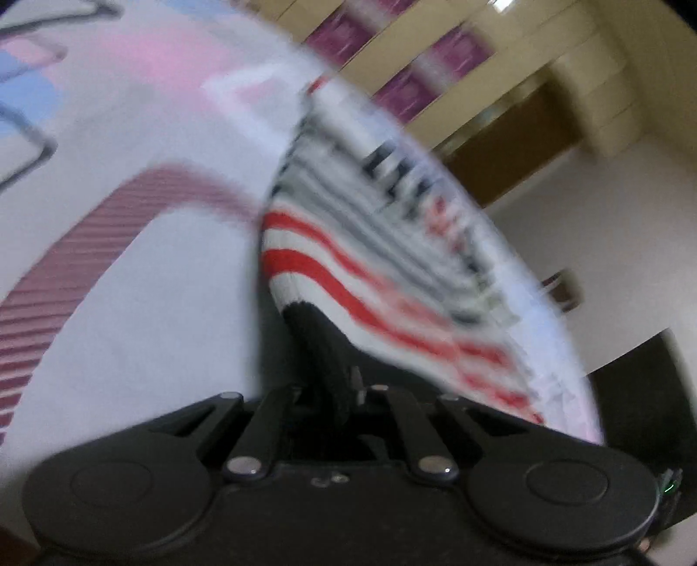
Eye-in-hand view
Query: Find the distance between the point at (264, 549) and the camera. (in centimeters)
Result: 3.8 cm
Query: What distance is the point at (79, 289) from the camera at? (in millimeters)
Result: 82 mm
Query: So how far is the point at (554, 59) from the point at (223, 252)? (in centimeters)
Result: 327.4 cm
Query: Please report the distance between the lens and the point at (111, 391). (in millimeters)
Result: 79 mm
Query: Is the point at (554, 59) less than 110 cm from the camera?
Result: no
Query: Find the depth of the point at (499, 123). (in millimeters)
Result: 2783 mm
